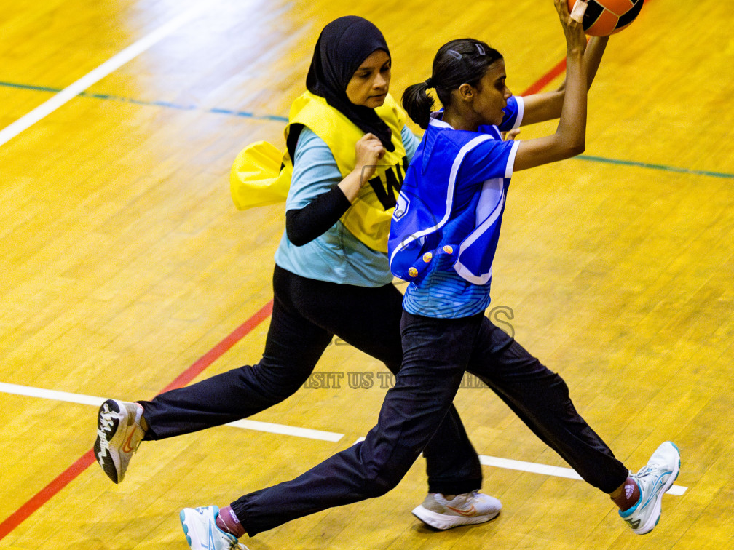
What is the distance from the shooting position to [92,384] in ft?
43.9

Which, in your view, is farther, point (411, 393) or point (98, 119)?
point (98, 119)

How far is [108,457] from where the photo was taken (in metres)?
11.3

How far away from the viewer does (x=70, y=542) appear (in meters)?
11.4

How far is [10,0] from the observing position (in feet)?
71.0

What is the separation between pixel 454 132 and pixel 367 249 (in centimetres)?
108

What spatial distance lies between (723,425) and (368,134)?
9.45 feet

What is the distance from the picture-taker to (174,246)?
51.2 feet

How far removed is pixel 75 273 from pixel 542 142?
602cm

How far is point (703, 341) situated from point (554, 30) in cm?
672

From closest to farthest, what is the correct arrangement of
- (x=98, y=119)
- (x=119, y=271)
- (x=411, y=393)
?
(x=411, y=393)
(x=119, y=271)
(x=98, y=119)

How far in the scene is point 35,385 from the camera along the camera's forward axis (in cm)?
1338

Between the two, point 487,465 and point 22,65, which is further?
point 22,65

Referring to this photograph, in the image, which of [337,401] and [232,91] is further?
[232,91]

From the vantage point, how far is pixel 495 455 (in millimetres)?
12307

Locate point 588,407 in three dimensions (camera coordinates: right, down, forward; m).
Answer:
(0.95, 0.57, 12.73)

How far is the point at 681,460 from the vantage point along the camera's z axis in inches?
473

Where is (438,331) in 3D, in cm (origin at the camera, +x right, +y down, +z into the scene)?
(24, 19, 1003)

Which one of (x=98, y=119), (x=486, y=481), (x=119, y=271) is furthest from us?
(x=98, y=119)

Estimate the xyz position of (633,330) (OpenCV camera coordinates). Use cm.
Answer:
(124, 26, 1382)

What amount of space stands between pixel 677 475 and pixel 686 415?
4.52ft

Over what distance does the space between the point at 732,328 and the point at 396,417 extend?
4.02 metres

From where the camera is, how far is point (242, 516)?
10.4 meters
